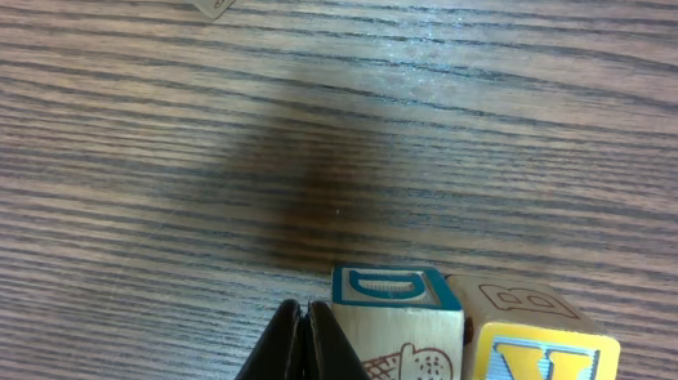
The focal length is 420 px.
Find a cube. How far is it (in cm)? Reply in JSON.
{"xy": [542, 354], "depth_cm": 8.9}
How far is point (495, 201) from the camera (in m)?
0.117
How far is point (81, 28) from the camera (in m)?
0.123
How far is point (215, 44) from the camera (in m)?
0.120
